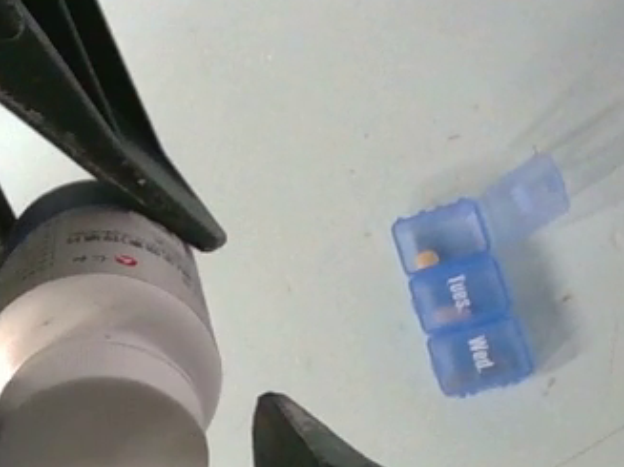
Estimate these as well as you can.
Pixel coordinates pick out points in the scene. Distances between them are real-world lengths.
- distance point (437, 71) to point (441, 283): 12 centimetres
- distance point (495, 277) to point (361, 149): 10 centimetres
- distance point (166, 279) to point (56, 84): 5 centimetres
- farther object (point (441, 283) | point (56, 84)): point (441, 283)
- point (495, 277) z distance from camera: 39 centimetres
